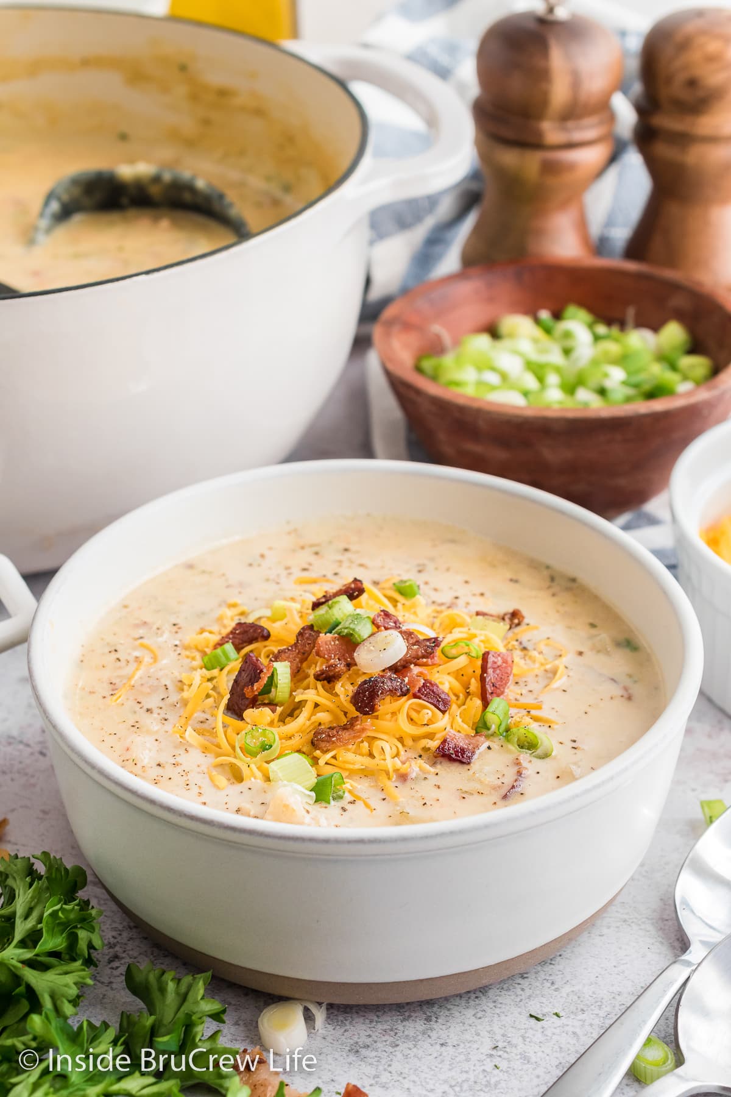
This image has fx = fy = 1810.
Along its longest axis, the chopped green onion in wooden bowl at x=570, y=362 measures 10 centimeters.
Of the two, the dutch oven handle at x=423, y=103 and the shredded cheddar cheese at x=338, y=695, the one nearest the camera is the shredded cheddar cheese.
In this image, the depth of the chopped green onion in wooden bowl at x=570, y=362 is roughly 64 centimeters.
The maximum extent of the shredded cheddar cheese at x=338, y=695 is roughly 11 centimeters.
